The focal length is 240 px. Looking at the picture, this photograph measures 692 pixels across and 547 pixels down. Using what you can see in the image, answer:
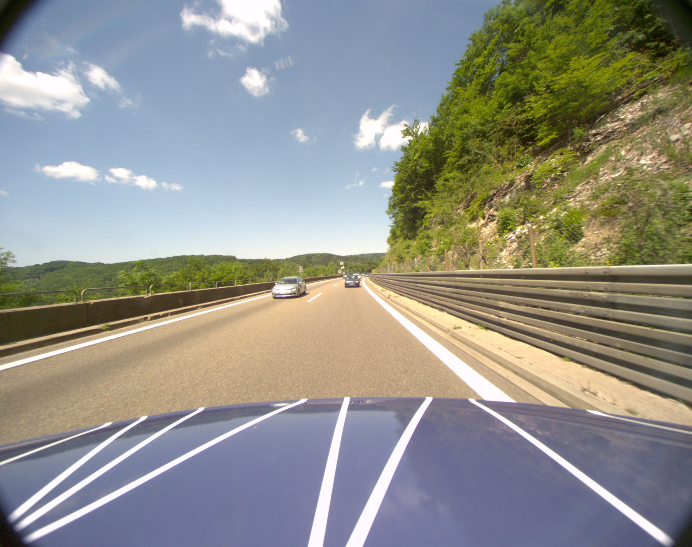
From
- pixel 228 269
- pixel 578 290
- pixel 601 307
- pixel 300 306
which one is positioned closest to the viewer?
pixel 601 307

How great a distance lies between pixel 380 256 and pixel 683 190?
42.9 metres

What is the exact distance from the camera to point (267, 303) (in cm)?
1451

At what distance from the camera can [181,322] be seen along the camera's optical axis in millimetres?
9126

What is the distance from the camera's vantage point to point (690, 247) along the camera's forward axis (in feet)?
13.0

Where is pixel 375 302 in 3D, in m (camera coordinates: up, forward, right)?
(-1.47, 13.43, 1.54)

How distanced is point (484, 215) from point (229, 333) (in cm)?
1494

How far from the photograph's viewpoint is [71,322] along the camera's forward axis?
6863 mm

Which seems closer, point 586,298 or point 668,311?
point 668,311

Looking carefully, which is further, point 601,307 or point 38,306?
point 38,306

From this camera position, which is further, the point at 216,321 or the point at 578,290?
the point at 216,321

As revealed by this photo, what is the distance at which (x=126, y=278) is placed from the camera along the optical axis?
51.2 ft

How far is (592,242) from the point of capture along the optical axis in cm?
618

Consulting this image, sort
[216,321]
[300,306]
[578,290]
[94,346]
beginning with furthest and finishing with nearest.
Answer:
[300,306], [216,321], [94,346], [578,290]

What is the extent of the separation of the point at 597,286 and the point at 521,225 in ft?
27.5

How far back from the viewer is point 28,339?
591 cm

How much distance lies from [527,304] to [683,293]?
204 cm

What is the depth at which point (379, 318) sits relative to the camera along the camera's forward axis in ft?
28.5

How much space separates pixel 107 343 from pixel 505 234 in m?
14.1

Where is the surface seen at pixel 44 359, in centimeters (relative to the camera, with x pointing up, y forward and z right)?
(-180, 528, -658)

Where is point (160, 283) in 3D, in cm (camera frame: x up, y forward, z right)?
(-48, 1671, -1289)

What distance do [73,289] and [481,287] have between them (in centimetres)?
2743

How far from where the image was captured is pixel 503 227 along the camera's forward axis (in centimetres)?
1047
